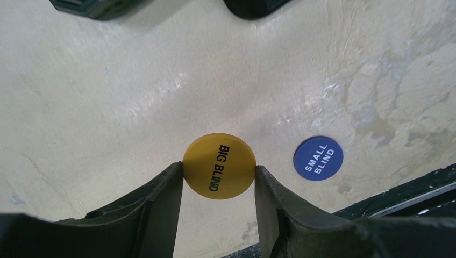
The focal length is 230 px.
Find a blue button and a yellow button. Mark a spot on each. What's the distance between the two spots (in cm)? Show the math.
Blue button: at (319, 154), depth: about 22.4 cm
Yellow button: at (219, 162), depth: about 14.2 cm
Offset in the image plane: about 9.3 cm
Depth offset = 22.4 - 14.2 = 8.2 cm
Total distance = sqrt(offset in the image plane^2 + depth offset^2) = sqrt(9.3^2 + 8.2^2) = 12.4 cm
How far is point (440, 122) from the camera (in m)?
0.214
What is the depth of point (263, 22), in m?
0.188
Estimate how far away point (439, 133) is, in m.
0.218
